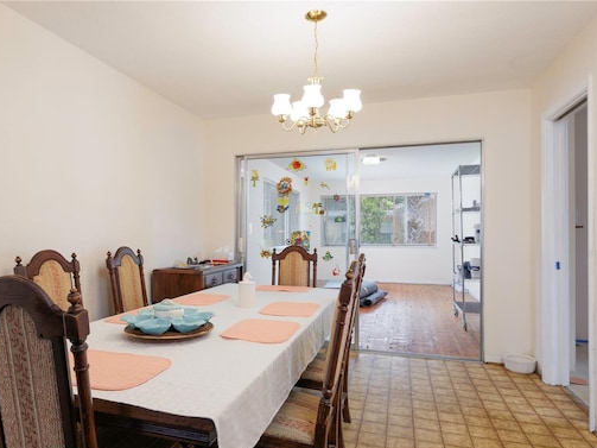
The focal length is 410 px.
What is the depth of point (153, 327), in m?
1.721
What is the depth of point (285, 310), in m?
2.348
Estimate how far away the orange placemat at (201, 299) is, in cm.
273.0
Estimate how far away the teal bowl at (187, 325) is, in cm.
174.4
